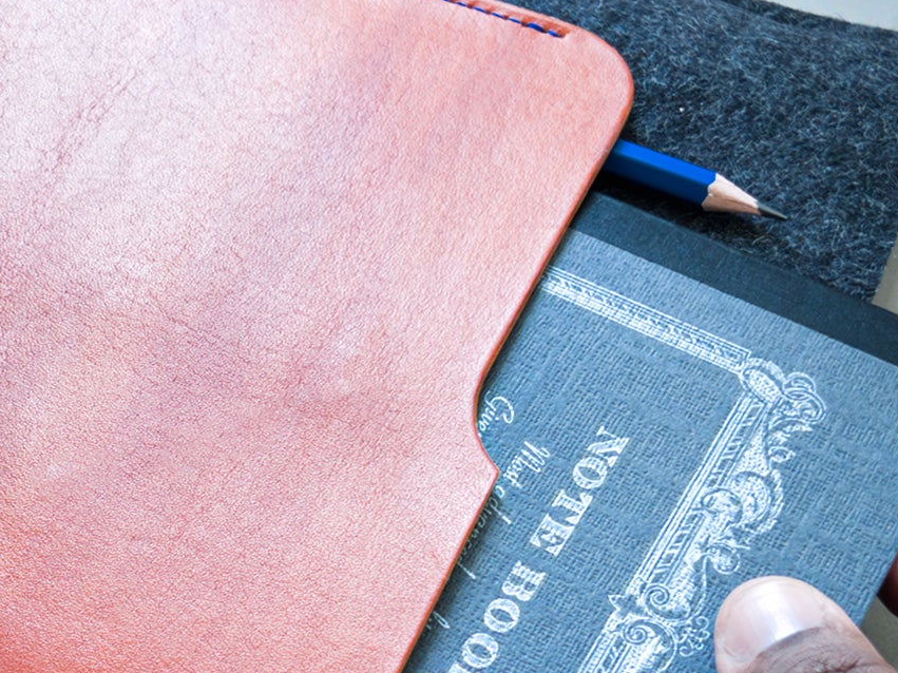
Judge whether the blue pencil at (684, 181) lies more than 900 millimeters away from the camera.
no
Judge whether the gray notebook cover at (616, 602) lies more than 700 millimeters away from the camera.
no
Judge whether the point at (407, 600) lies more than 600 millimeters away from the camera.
no
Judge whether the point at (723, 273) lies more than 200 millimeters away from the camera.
yes
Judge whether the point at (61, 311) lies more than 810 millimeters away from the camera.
no
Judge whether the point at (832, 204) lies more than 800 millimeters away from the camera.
no
